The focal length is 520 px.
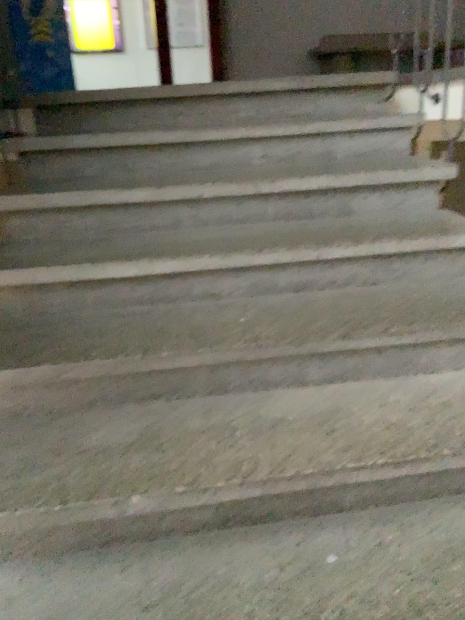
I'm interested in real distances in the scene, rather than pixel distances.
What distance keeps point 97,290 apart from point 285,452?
831 millimetres

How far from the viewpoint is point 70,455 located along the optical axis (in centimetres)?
119

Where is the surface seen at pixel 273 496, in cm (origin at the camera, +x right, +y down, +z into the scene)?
(9, 43, 115)

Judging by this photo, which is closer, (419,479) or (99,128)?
(419,479)

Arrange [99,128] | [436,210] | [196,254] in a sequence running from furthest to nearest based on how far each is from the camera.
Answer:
[99,128] > [436,210] > [196,254]

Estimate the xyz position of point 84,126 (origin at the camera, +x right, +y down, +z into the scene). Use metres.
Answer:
(-0.62, -0.75, 2.22)

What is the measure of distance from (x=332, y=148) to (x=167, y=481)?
1514 mm

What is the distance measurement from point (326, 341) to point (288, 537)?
0.49 meters

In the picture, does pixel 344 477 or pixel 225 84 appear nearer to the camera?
pixel 344 477

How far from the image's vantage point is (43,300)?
64.0 inches

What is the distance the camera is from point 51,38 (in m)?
3.47

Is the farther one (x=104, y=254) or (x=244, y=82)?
(x=244, y=82)

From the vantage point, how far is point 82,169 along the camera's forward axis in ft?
6.57

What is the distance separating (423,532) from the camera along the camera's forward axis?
1138 mm

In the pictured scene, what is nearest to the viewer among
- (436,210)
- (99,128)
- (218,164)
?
(436,210)

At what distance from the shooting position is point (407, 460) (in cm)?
115

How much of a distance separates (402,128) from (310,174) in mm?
513

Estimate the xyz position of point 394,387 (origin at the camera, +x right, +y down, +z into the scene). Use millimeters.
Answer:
(441, 228, 1406)

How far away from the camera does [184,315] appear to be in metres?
1.54

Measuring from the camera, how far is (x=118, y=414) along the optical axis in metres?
1.35

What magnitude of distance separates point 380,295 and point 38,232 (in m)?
1.16

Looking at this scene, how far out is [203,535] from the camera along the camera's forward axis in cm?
116

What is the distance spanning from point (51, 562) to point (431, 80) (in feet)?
7.16
